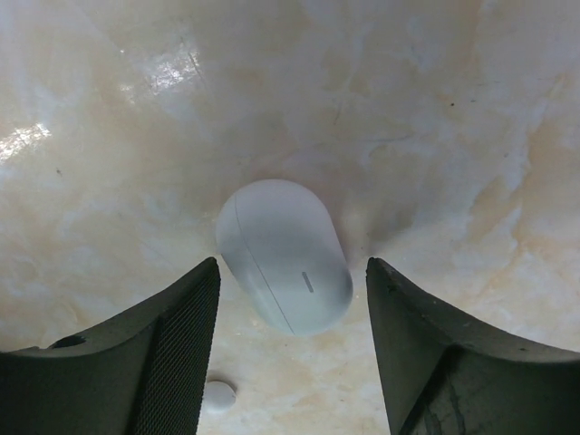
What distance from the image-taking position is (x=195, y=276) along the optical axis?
0.397 ft

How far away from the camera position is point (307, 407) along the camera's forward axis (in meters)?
0.222

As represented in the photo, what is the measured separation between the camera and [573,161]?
0.130 meters

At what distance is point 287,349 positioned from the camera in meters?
0.192

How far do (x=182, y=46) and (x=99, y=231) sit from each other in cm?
8.1

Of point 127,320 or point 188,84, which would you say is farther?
point 188,84

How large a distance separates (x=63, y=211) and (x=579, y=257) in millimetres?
202

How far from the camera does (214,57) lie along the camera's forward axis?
4.53 inches

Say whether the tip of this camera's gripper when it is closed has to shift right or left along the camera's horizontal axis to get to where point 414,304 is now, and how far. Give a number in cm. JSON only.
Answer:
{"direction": "right", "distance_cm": 3.1}

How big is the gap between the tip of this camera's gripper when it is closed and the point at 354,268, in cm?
2.8

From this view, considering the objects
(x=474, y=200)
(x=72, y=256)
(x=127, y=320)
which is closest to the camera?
(x=127, y=320)

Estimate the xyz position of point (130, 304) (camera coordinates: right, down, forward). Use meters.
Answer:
(-0.072, 0.039, 0.176)

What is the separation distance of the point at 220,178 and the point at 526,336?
0.521 ft

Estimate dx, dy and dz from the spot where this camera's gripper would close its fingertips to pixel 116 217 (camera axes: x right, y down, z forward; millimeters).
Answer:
(-67, -19, 0)

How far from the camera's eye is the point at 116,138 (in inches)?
5.14

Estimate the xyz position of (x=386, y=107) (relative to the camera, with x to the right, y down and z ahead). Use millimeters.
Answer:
(30, -34, 122)

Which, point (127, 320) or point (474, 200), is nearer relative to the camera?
point (127, 320)

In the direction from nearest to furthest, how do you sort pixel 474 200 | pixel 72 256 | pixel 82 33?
pixel 82 33 → pixel 474 200 → pixel 72 256

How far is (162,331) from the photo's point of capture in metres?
0.084

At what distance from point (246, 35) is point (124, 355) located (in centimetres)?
8.9

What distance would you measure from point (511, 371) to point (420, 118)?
0.090 metres

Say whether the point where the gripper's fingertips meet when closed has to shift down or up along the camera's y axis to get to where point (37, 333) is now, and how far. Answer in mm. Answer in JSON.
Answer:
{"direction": "down", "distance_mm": 38}

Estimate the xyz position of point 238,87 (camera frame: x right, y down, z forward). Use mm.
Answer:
(-16, -40, 120)

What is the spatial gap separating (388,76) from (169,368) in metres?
0.099

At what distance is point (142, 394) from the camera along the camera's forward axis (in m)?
0.071

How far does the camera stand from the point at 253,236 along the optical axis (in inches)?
4.97

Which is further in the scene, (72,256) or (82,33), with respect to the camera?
(72,256)
